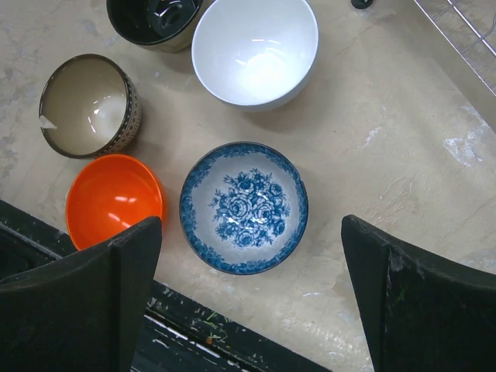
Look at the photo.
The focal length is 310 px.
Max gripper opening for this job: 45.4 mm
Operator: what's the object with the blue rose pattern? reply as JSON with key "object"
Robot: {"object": "bowl"}
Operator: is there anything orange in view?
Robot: Yes, there's an orange bowl.
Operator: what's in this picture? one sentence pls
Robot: Several bowls, including a white one, an orange one and one with a blue floral pattern, sit on a light stone-look surface with two dark gripper fingers in the foreground.
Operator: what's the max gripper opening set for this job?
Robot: 45.4 mm
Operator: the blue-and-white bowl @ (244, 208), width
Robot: 118 mm
